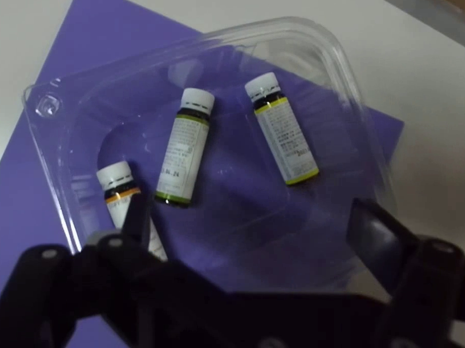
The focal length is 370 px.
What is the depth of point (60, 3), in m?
0.26
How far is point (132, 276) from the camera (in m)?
0.10
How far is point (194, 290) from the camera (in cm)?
8.7
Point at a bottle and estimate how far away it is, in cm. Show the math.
Pixel: (275, 116)
Endpoints: (257, 77), (304, 180)
Span in pixels = sqrt((304 - 257)^2 + (180 - 77)^2) = 113 px
Physical span: about 7.6 cm
Distance = focal length * physical span / span in pixels = 370 * 7.6 / 113 = 24.9 cm
